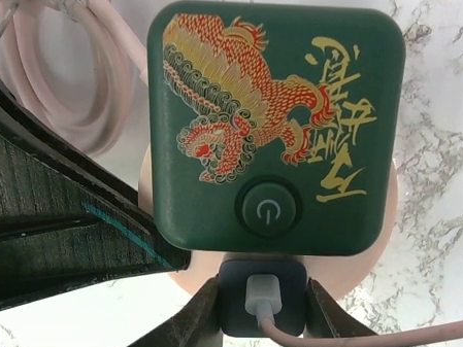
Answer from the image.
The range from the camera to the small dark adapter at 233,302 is 13.2 centimetres.
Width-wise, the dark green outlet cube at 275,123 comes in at 6.6 centimetres.
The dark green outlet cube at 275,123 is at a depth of 10.6 centimetres.
